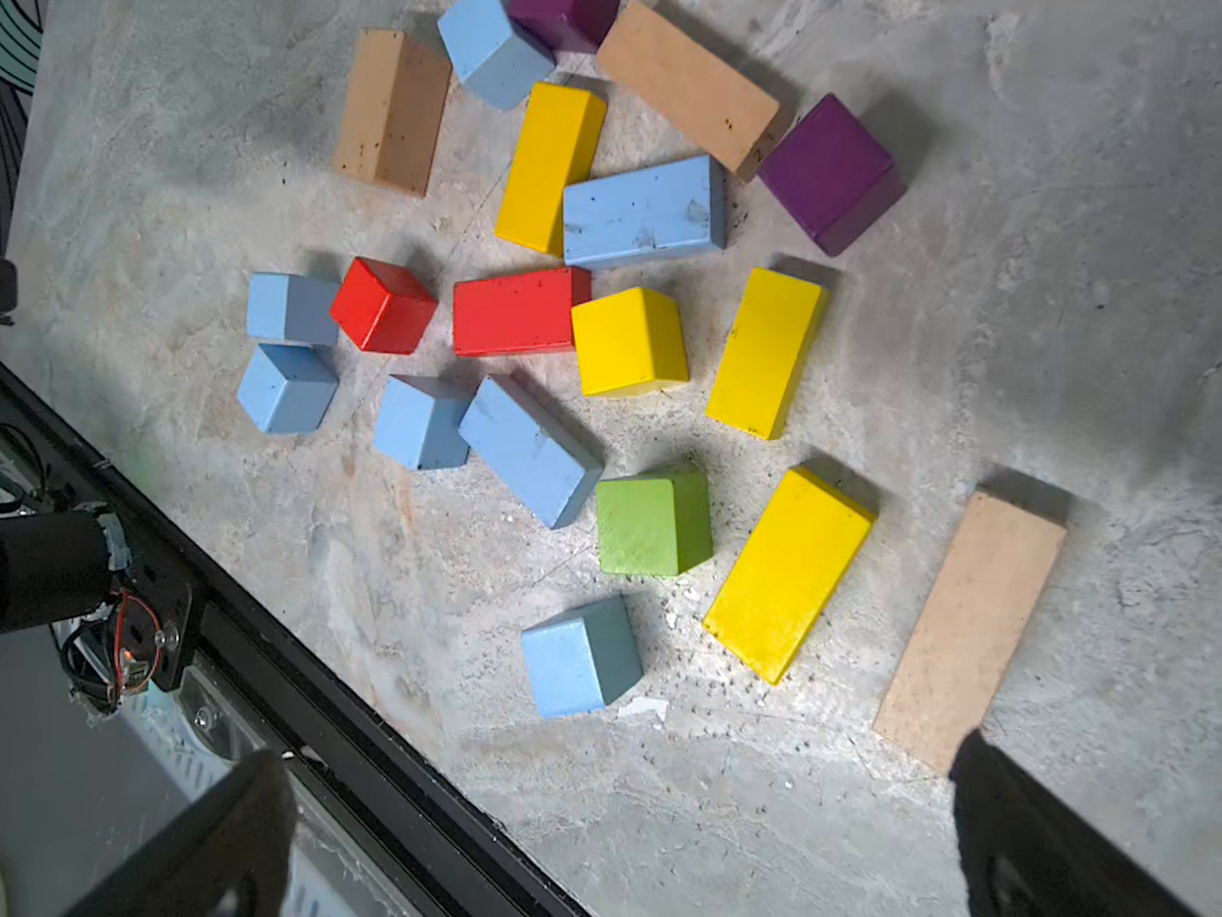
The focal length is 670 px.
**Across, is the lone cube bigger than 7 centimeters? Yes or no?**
No.

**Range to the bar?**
About 26.5 centimeters.

